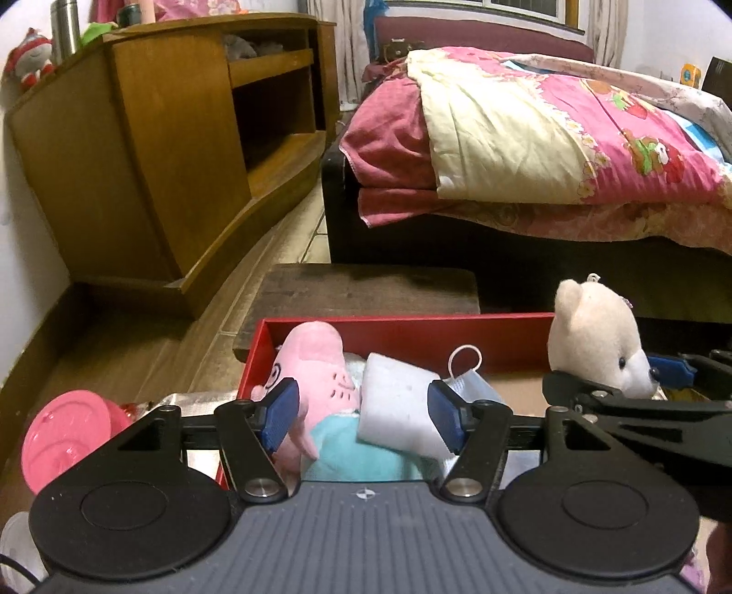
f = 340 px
Locate a dark wooden stool and estimate the distance from the camera (cm). Write can't see it for anything that's not in the picture.

(366, 288), 41.0 centimetres

Do you have the red box in sight?

yep

What's the length of the vector from pixel (224, 230) to pixel (512, 404) (cm)? Reply in plain English.

That's roughly 71.5 centimetres.

is there a white soft block here

yep

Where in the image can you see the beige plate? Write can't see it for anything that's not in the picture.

can't see it

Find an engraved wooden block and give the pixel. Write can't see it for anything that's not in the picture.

can't see it

